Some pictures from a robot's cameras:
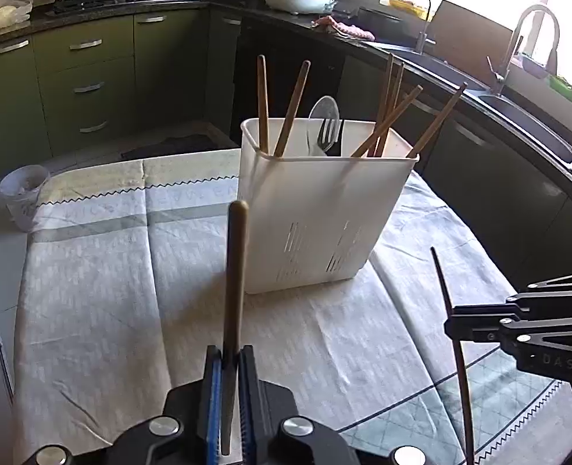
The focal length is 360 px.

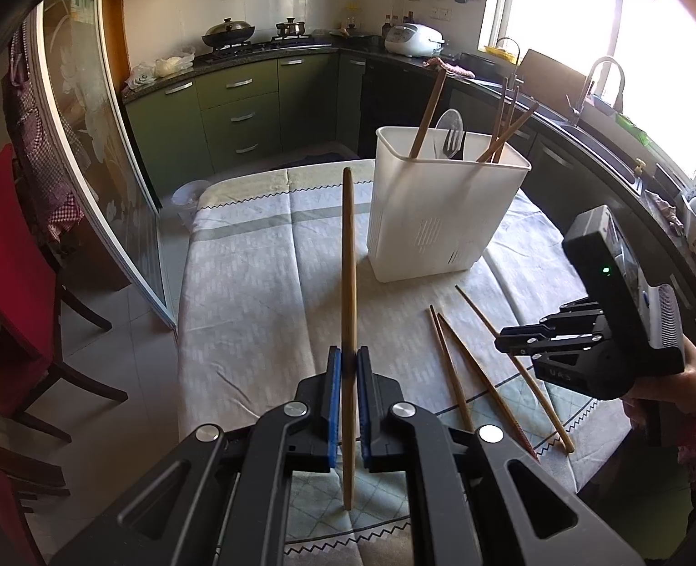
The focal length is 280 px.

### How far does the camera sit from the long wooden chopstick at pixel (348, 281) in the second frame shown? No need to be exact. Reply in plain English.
About 14 cm from the camera.

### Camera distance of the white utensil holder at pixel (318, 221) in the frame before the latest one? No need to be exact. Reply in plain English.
It's 30 cm away.

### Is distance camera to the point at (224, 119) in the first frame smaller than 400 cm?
Yes

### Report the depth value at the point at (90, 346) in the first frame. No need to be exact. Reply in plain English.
Approximately 27 cm.

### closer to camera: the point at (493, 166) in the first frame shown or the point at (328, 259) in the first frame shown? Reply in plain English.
the point at (328, 259) in the first frame shown

